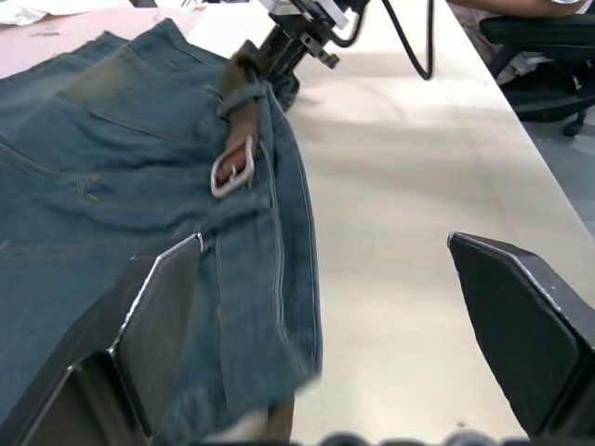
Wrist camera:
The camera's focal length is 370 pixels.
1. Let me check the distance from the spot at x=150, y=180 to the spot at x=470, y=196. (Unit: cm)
About 25 cm.
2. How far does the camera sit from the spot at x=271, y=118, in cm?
30 cm, roughly.
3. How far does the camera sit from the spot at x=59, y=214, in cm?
It's about 26 cm away.
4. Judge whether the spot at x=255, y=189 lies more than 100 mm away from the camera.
Yes.
